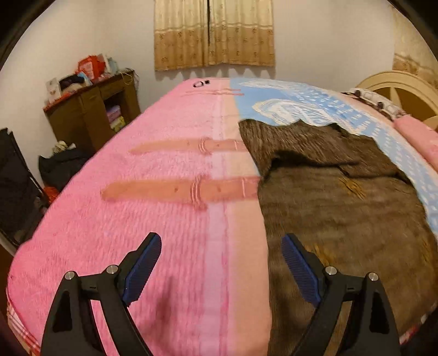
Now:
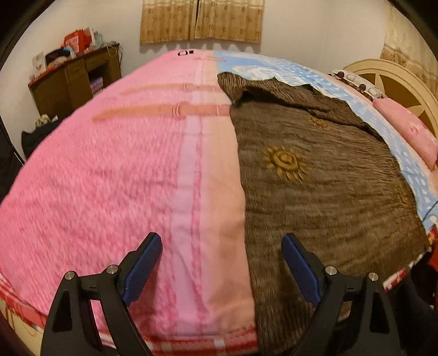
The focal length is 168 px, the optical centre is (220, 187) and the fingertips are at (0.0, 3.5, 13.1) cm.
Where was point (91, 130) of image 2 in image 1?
[101, 212]
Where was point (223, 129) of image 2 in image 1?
[252, 226]
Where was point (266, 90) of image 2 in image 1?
[297, 152]
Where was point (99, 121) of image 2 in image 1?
[109, 201]
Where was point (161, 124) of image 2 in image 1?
[178, 217]
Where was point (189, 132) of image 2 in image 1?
[213, 234]
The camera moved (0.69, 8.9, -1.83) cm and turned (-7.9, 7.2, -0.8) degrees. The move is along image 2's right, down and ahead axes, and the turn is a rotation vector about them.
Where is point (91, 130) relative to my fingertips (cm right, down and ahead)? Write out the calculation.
Match in image 1: (101, 212)
Lens distortion: too large to triangulate
Depth by eye ≈ 17.9 cm
Right of the camera ≈ -18.6 cm
Down from the camera ≈ -8.4 cm
Offset = (right, down, depth) - fingertips = (-18.6, -8.4, 17.9) - (0.0, 3.5, 13.1) = (-18.6, -11.9, 4.8) cm
Between the fingers? no
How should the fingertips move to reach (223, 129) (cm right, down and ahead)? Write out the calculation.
Match in image 1: (252, 226)
Lens distortion: small
Without the rotation = (252, 226) rotated by (7.9, -7.2, 0.8) degrees = (230, 202)
Disparity in y = 202 - 129 = 73 px
Pixels from centre = 202 - 187 = 15 px
Depth = (focal length * move down - pixels from centre * move ahead) / disparity = (168 * 8.9 - 15 * (-1.83)) / 73 = (1495.2 - (-27.45)) / 73 = 1522.65 / 73 = 20.9 cm
Right of the camera ≈ 0.4 cm
Down from the camera ≈ -7.6 cm
Offset = (right, down, depth) - fingertips = (0.4, -7.6, 20.9) - (0.0, 3.5, 13.1) = (0.4, -11.1, 7.8) cm
Between the fingers? no
